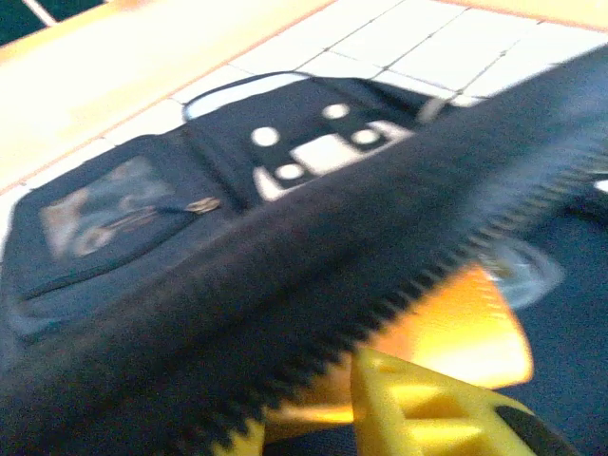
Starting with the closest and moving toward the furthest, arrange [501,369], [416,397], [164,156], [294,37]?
[416,397]
[501,369]
[164,156]
[294,37]

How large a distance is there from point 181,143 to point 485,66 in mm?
373

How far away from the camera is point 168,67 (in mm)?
514

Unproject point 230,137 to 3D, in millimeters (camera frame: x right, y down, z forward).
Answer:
(-51, -66, 268)

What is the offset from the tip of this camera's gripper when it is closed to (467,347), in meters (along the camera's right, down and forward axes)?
(0.046, 0.000, 0.014)

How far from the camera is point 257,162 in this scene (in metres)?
0.25

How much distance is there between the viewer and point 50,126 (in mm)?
447

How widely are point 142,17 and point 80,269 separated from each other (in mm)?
384

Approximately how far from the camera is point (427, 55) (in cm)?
47.7

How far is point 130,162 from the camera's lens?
0.28 m

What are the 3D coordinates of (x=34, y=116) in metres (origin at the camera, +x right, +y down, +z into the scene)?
(-0.310, -0.132, 0.431)

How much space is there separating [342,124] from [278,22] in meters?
0.43

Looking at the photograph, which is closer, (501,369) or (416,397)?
(416,397)

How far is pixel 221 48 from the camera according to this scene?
1.822 ft

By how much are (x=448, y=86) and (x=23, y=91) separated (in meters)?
0.48

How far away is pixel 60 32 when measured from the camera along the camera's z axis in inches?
16.29

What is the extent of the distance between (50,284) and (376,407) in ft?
0.71

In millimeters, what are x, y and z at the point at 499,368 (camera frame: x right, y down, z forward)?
(57, 40, 107)

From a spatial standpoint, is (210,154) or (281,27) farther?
(281,27)

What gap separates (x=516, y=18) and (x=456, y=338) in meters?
0.57

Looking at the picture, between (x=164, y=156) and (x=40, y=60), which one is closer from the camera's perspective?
(x=164, y=156)

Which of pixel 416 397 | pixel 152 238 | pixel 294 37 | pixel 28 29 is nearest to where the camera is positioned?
pixel 416 397

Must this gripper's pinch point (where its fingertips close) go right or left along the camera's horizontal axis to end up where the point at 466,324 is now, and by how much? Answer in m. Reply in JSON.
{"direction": "right", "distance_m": 0.047}

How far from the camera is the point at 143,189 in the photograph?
0.26 metres

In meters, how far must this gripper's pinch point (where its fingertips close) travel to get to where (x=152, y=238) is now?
0.16

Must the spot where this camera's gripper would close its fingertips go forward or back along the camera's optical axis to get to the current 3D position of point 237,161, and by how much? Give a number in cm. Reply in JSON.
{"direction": "forward", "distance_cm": 15.6}

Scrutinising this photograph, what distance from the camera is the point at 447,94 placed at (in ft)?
1.37
